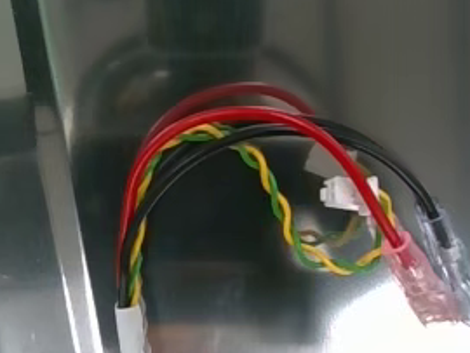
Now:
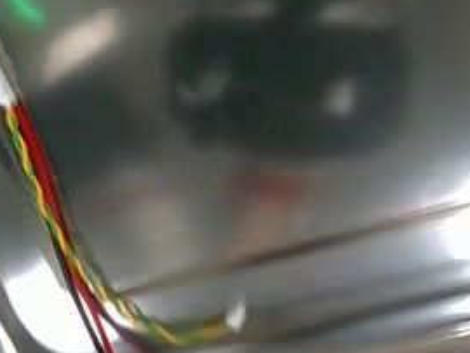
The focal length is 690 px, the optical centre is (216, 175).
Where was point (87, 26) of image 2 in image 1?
[277, 346]
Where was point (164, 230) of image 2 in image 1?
out of view
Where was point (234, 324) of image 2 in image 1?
out of view
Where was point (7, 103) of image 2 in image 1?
out of view
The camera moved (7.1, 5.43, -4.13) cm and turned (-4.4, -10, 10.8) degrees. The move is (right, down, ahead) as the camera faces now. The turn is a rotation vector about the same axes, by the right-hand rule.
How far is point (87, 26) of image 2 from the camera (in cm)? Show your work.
Match in image 1: (277, 346)
Lens distortion: small
With the camera's turn undone = (277, 346) rotated by (4.4, 10, -10.8) degrees = (426, 270)
Disparity in x = 426 - 87 = 339 px
Pixels from centre = 426 - 216 = 210 px
Depth = (focal length * move right - pixels from centre * move ahead) / disparity = (690 * 7.1 - 210 * (-4.13)) / 339 = (4899 - (-867.3)) / 339 = 5766.3 / 339 = 17.0 cm
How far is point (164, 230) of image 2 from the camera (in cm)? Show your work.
Match in image 1: out of view, so can't triangulate
Depth: about 18.9 cm
